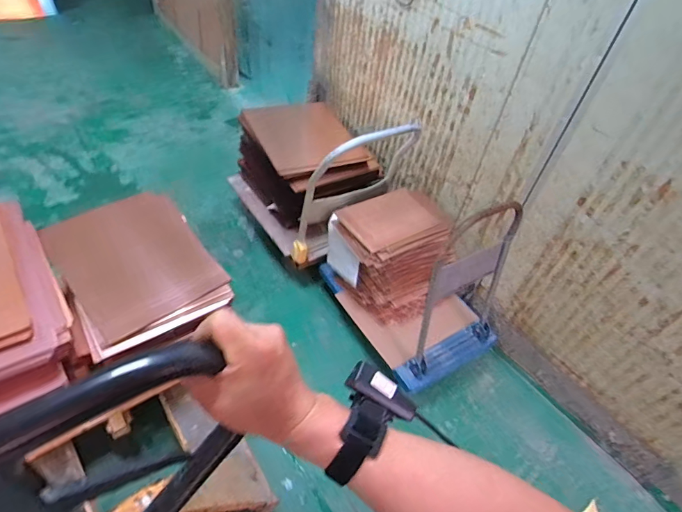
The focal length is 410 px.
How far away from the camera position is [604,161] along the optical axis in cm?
120.2

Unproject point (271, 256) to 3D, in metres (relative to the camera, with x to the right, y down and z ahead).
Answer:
(-0.346, 0.003, 2.083)

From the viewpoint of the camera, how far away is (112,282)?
123.8 cm

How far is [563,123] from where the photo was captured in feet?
4.13

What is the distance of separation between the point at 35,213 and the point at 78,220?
1.27 m

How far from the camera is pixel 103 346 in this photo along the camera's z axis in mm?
1106

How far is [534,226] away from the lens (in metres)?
1.50

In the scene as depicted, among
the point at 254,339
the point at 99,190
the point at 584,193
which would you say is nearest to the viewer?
the point at 254,339

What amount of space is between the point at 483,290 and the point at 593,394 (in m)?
0.58

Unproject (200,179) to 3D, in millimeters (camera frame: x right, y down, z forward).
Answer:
(-802, -440, 2404)

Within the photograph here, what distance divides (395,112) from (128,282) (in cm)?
129.1

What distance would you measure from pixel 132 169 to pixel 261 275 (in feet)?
3.76

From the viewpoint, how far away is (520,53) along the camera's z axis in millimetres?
1277

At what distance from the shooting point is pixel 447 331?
5.693 ft

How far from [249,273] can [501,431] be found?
130.9cm

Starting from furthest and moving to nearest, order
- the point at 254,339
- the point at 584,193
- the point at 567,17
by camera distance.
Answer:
the point at 584,193
the point at 567,17
the point at 254,339

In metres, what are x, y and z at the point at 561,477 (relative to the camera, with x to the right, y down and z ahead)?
(0.825, 0.829, 1.489)

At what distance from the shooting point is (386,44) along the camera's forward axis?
69.39 inches

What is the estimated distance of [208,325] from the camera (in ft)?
1.09

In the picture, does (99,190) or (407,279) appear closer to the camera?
(407,279)

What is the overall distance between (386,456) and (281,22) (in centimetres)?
273.9

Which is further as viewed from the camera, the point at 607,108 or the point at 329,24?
the point at 329,24

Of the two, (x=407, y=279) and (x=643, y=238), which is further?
(x=407, y=279)
